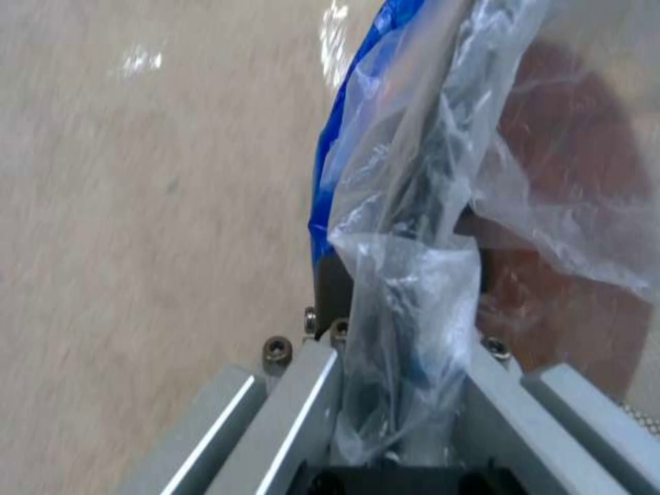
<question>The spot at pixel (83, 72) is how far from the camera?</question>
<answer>Around 37.5 cm.</answer>
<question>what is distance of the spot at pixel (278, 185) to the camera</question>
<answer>Around 42.6 cm.</answer>
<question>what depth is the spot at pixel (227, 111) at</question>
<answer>Around 41.1 cm.</answer>
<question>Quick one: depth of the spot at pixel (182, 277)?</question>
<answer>Around 40.1 cm.</answer>
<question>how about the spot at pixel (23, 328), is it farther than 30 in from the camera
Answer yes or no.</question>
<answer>No.</answer>
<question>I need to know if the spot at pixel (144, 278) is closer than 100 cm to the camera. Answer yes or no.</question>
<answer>Yes.</answer>
